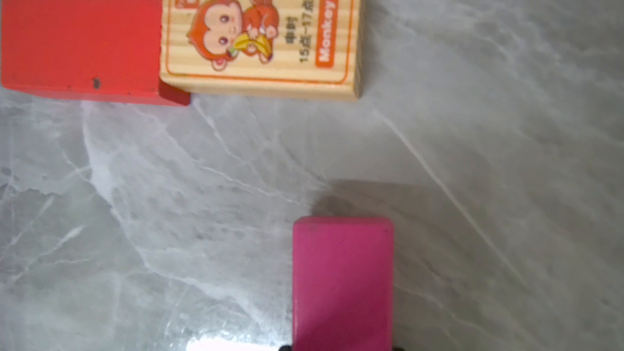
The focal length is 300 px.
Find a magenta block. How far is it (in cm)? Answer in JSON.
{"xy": [341, 249], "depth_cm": 8.3}
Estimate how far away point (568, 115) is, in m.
0.088
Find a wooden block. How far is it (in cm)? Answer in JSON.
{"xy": [255, 34], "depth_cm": 8.6}
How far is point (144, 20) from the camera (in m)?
0.091
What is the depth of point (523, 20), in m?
0.088
